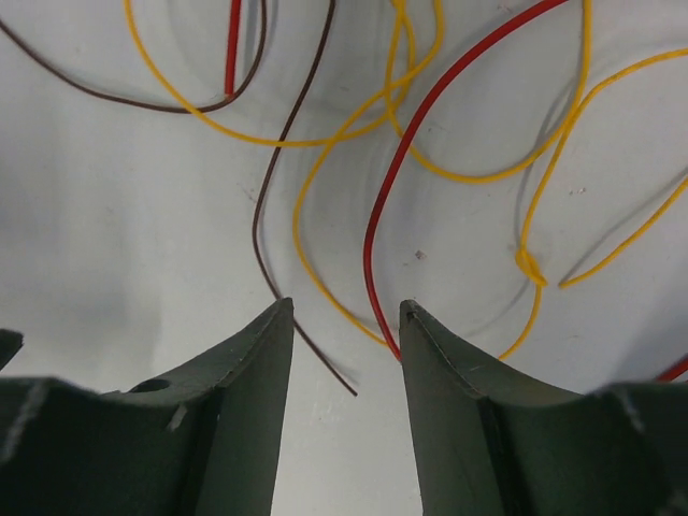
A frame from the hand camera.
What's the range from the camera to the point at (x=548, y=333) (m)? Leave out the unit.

0.172

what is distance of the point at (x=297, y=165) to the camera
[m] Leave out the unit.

0.157

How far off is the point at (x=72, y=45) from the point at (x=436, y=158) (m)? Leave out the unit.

0.138

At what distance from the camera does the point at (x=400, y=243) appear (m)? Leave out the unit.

0.165

